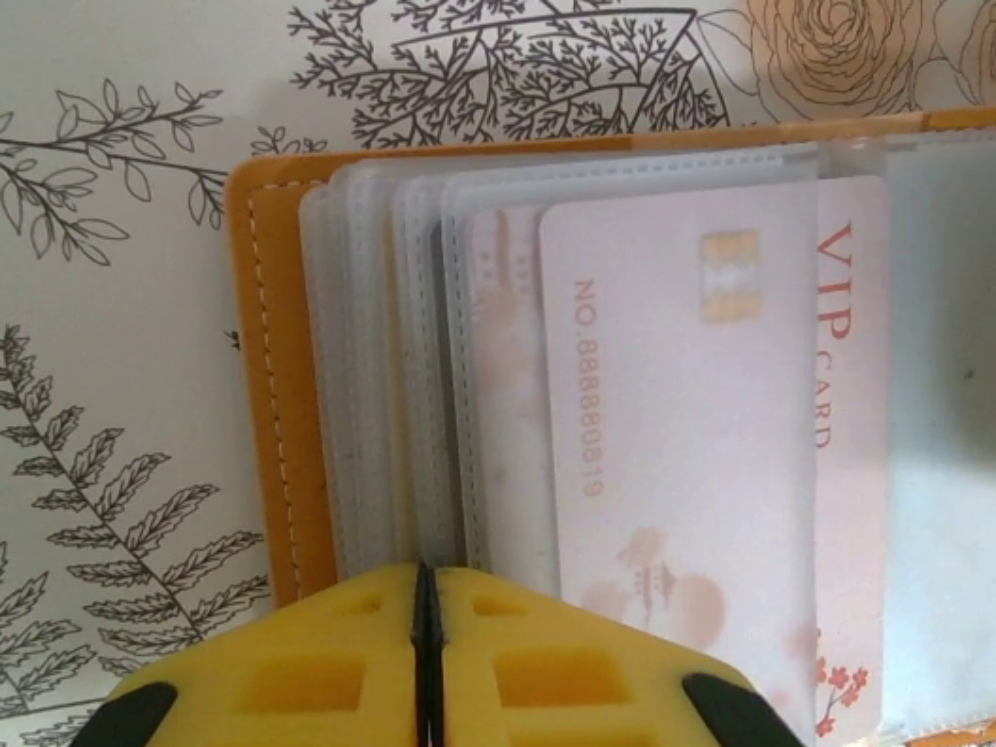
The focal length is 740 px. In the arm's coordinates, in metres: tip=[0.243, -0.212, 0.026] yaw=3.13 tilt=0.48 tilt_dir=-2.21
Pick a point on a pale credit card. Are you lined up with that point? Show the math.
Pale credit card: pixel (681, 425)
Going straight down, the gripper lands at: (394, 554)
Offset right in the image ≈ 0.032 m
Offset up in the image ≈ 0.022 m
Image right, in the arm's axes = (cos(yaw), sin(yaw)) = (cos(3.13), sin(3.13)) = (-1.000, 0.012)
Image up, in the arm's axes = (-sin(yaw), cos(yaw)) = (-0.012, -1.000)
Move = offset right × image right + offset up × image up = 0.032 × (-1.000, 0.012) + 0.022 × (-0.012, -1.000) = (-0.032, -0.022) m
New position = tip + move = (0.243, -0.212) + (-0.032, -0.022) = (0.211, -0.234) m
Distance to move = √((-0.032)² + (-0.022)²) = 0.039 m
Lined up (within 0.02 m)? 0.039 ≥ 0.02, so no
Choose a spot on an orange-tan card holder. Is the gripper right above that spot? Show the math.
Orange-tan card holder: pixel (263, 372)
Going straight down, the gripper lands at: (394, 554)
Offset right in the image ≈ -0.018 m
Offset up in the image ≈ 0.029 m
Image right, in the arm's axes = (cos(yaw), sin(yaw)) = (cos(3.13), sin(3.13)) = (-1.000, 0.012)
Image up, in the arm's axes = (-sin(yaw), cos(yaw)) = (-0.012, -1.000)
Move = offset right × image right + offset up × image up = -0.018 × (-1.000, 0.012) + 0.029 × (-0.012, -1.000) = (0.018, -0.029) m
New position = tip + move = (0.243, -0.212) + (0.018, -0.029) = (0.261, -0.241) m
Distance to move = √(0.018² + (-0.029)²) = 0.034 m
Lined up (within 0.02 m)? 0.034 ≥ 0.02, so no
